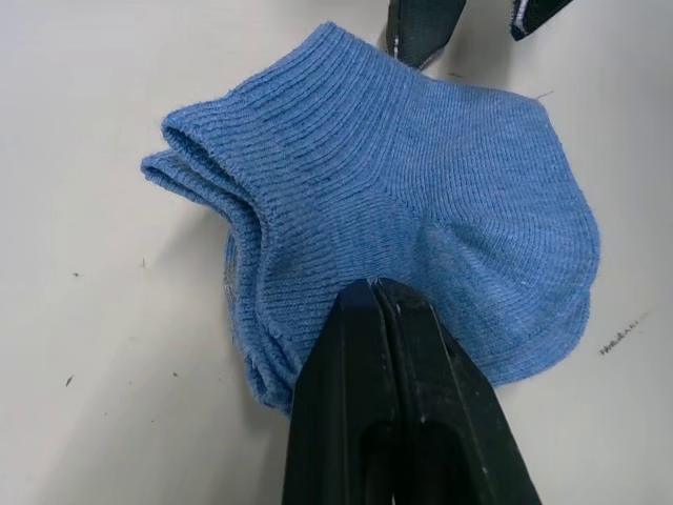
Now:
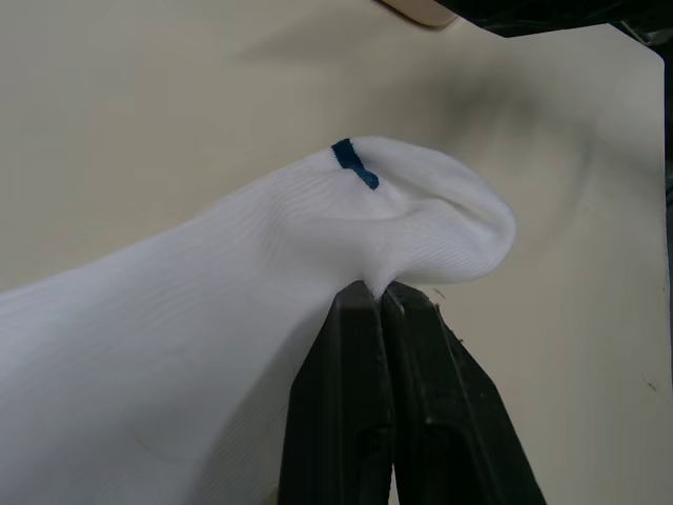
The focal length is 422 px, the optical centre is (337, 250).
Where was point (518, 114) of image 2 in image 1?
out of view
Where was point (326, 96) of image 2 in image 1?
out of view
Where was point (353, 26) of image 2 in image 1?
out of view
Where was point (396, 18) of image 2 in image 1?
out of view
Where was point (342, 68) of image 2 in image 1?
out of view
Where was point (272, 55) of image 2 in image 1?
out of view
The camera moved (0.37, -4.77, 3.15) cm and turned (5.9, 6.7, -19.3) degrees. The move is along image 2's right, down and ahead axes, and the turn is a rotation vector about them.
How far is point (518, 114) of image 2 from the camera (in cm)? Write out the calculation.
In image 1: out of view, so can't triangulate
Depth by eye ~ 28.2 cm
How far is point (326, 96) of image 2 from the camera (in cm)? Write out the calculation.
In image 1: out of view, so can't triangulate
Depth by eye ~ 22.1 cm
